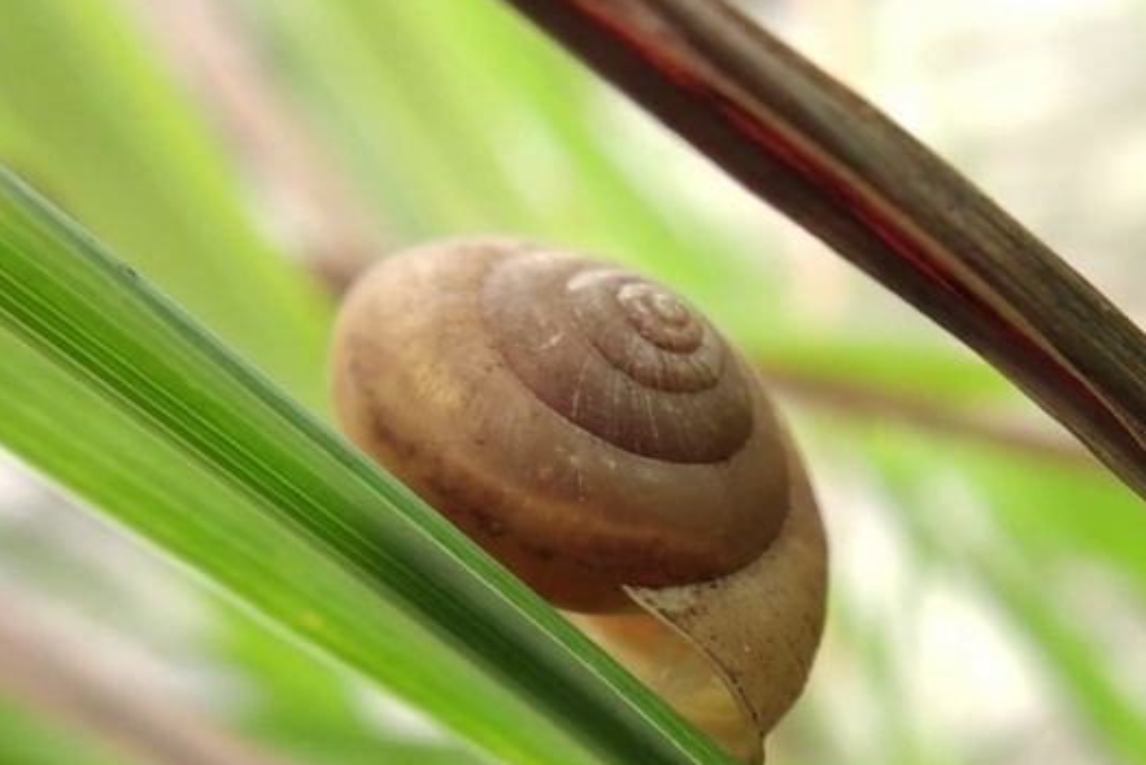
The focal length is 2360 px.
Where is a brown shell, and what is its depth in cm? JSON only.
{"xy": [598, 463], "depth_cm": 5.6}
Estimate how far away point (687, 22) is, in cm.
4.3
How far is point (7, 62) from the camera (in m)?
0.08
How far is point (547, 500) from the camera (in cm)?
5.6
